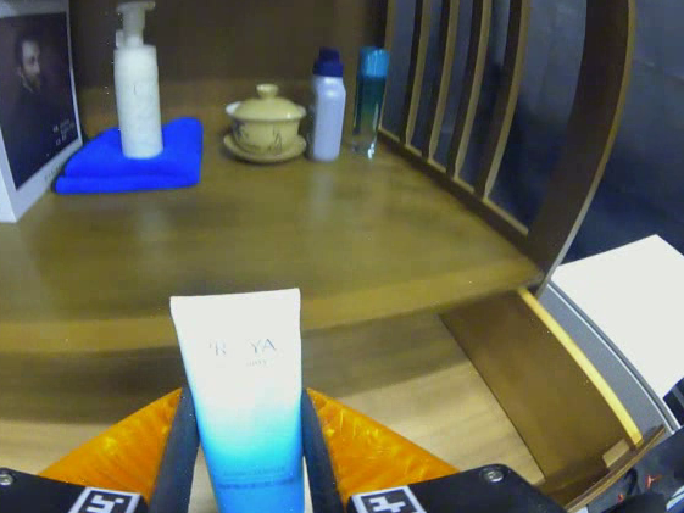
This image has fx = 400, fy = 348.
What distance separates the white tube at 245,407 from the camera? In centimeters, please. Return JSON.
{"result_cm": 12.3}
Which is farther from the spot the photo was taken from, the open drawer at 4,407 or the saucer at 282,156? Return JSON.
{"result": "saucer"}
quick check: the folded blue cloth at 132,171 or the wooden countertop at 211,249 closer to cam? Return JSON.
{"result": "wooden countertop"}
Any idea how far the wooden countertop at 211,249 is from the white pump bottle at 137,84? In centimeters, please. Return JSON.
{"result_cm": 20.1}
